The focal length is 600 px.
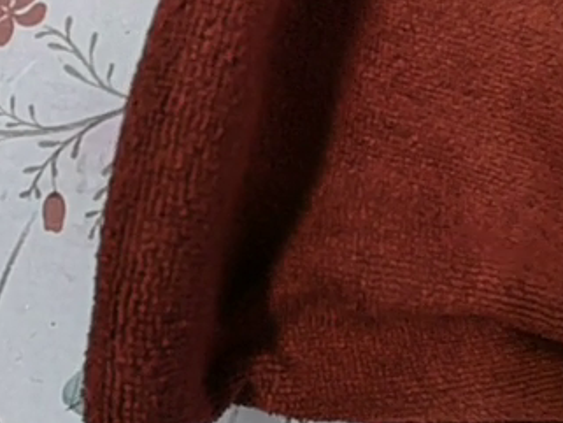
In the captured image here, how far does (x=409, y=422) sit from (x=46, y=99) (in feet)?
0.322

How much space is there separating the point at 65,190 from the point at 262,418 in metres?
0.062

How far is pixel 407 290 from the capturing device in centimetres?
9.8

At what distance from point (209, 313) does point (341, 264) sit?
24mm

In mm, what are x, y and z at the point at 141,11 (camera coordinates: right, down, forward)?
(-29, -43, 120)

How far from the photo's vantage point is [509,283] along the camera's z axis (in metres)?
0.097

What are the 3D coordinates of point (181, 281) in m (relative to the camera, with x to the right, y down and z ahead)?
(-0.014, 0.010, 0.081)

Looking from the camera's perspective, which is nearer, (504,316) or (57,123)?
(504,316)

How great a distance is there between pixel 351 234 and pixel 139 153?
0.133ft

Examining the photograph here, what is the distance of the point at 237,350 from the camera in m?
0.103

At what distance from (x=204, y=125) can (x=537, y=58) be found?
0.232ft

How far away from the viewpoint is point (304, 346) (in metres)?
0.105

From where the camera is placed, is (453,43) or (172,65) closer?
(172,65)

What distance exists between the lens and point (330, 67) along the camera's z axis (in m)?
0.109

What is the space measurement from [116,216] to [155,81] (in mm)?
19

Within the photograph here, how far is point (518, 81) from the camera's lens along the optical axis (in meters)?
0.110

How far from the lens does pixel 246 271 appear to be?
10.5 centimetres

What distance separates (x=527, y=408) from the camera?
0.104 m

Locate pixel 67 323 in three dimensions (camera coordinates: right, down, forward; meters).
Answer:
(-0.044, 0.023, 0.117)

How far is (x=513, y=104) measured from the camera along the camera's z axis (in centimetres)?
10.9

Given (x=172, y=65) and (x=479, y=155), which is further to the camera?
(x=479, y=155)
